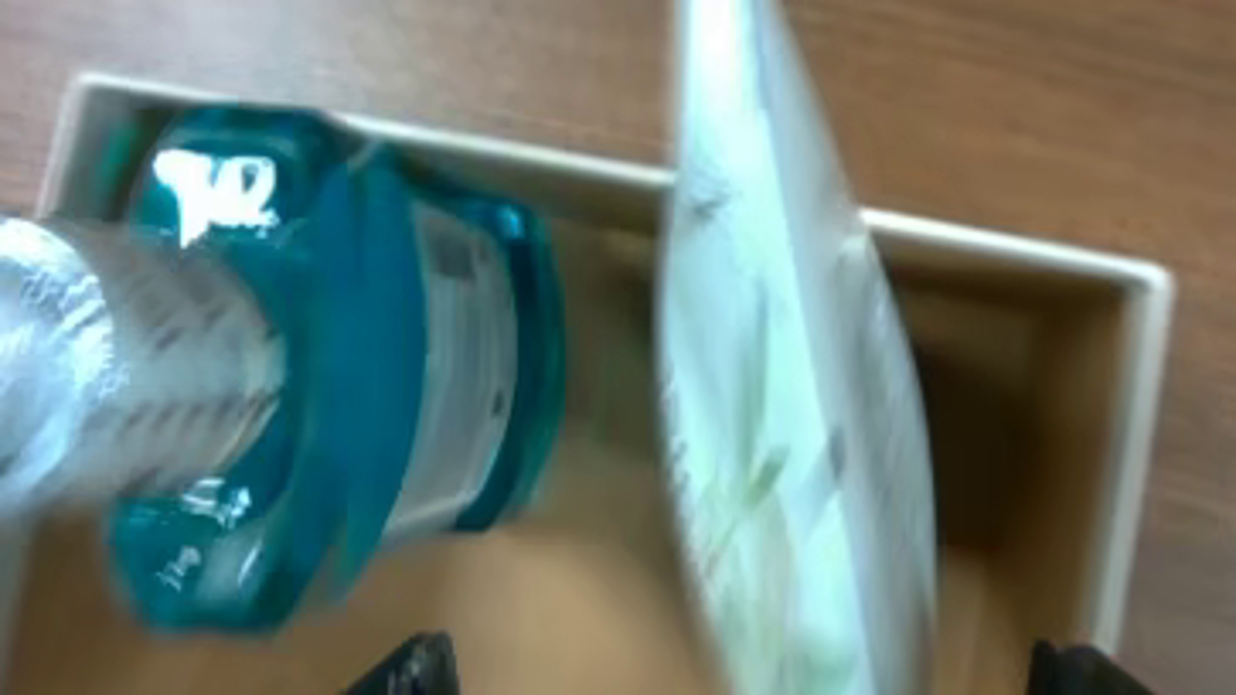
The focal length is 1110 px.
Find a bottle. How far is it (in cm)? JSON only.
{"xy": [250, 366], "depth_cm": 13.2}
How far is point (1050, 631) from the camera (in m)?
0.20
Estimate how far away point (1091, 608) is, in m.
0.18
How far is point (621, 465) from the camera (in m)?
0.28
